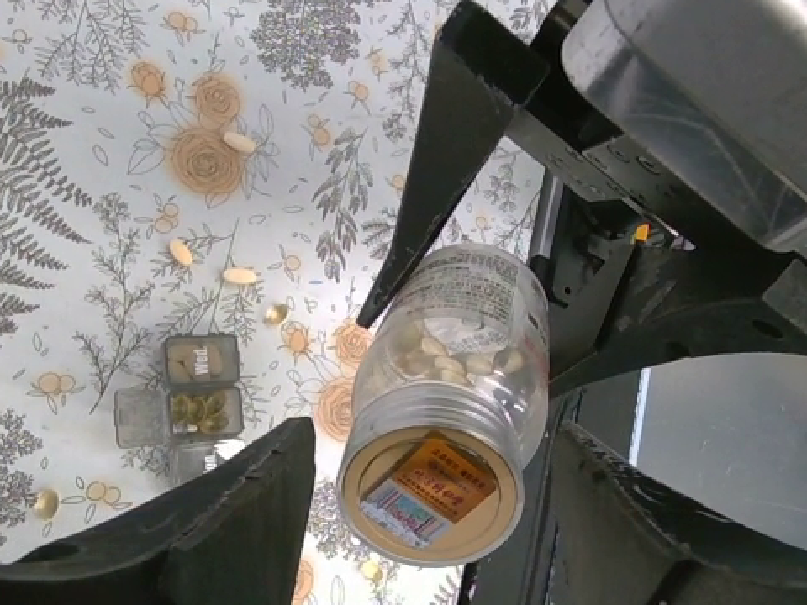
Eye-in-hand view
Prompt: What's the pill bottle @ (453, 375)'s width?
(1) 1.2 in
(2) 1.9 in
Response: (2)

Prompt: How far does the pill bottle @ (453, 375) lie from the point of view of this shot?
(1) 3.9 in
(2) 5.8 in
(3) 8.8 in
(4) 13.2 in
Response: (2)

